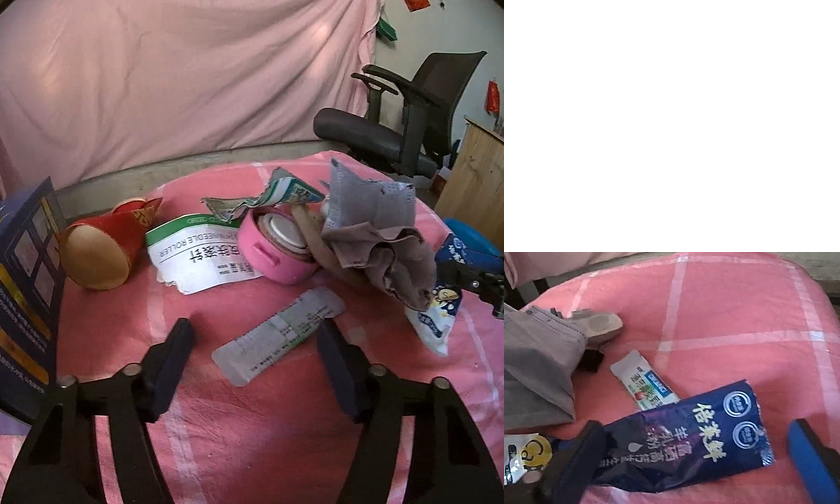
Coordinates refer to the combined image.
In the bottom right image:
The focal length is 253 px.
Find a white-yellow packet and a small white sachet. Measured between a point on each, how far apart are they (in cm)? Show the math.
White-yellow packet: pixel (513, 457), depth: about 10.1 cm
Small white sachet: pixel (644, 382), depth: about 15.4 cm
Gap in the image plane: about 7.5 cm
Depth gap = 15.4 - 10.1 = 5.3 cm
Straight-line distance = sqrt(gap in the image plane^2 + depth gap^2) = sqrt(7.5^2 + 5.3^2) = 9.2 cm
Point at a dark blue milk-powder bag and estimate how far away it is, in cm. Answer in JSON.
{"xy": [693, 445], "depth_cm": 10.6}
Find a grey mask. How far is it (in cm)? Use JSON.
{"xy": [521, 375], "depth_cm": 11.8}
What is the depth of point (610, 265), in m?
1.155
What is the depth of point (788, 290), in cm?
18.9
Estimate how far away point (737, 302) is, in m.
0.188
